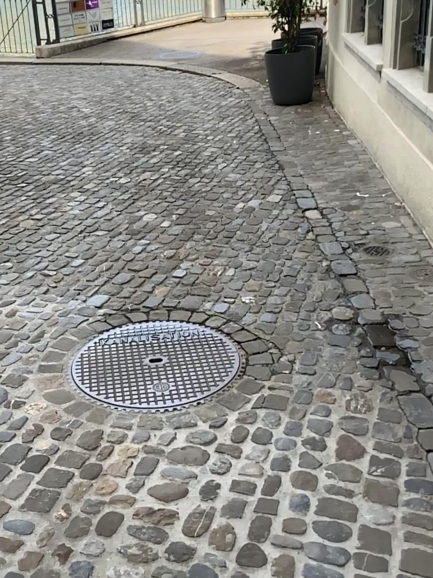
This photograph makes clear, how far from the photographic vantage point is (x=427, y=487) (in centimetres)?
232

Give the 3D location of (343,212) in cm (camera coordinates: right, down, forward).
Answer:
(80, -49, 469)

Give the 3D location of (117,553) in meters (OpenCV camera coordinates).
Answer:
(-0.27, 0.72, 2.05)

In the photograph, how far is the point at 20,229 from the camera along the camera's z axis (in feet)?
14.7

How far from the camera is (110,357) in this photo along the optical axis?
3059 mm

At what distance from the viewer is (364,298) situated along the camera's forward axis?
354 centimetres

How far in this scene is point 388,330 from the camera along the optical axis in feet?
10.7

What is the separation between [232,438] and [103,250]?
74.2 inches

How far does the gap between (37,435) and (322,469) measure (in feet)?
3.20

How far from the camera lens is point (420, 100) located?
4.51 metres

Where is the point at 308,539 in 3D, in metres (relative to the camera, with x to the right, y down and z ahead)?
(0.26, 0.69, 2.10)

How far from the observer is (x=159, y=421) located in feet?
8.71

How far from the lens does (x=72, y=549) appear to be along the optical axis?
81.1 inches

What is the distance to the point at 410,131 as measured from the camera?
452 cm

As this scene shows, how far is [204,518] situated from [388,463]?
0.64 m

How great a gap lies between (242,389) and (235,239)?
5.23ft
